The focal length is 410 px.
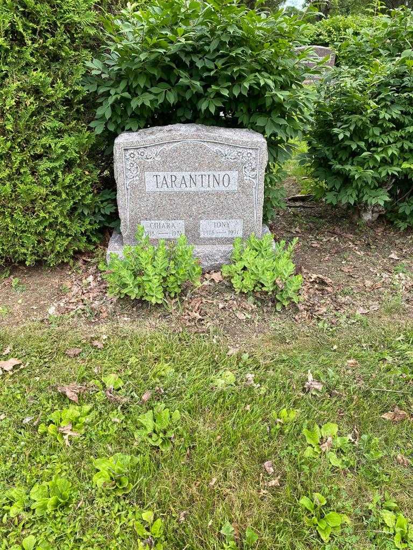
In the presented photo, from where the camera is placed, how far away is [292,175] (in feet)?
20.8

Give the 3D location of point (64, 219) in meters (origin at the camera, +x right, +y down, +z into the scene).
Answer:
(-1.25, -0.49, 3.62)

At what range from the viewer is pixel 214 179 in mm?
3598

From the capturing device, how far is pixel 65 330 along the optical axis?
3.07 metres

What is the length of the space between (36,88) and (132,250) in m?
1.50

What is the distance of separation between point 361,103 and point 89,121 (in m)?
2.51

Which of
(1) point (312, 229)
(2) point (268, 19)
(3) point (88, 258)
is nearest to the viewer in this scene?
(2) point (268, 19)

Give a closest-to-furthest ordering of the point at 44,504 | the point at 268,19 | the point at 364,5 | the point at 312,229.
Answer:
1. the point at 44,504
2. the point at 268,19
3. the point at 312,229
4. the point at 364,5

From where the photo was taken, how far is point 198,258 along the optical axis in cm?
353

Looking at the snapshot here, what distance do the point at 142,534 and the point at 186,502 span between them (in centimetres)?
24

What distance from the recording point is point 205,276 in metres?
3.60

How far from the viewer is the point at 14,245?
3584mm

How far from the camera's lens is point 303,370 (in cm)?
276

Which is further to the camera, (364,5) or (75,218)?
(364,5)

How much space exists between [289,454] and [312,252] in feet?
8.09

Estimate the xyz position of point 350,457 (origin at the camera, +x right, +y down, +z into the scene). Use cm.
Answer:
(77, 99, 221)

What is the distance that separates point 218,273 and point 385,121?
2154 mm

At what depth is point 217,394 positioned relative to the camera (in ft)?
8.37

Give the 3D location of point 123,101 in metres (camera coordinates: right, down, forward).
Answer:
(-0.72, -1.51, 3.58)

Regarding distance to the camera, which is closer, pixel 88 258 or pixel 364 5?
pixel 88 258

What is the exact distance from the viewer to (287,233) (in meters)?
4.58

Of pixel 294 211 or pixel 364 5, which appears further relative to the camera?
pixel 364 5

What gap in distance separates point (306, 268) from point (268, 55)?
6.19 feet
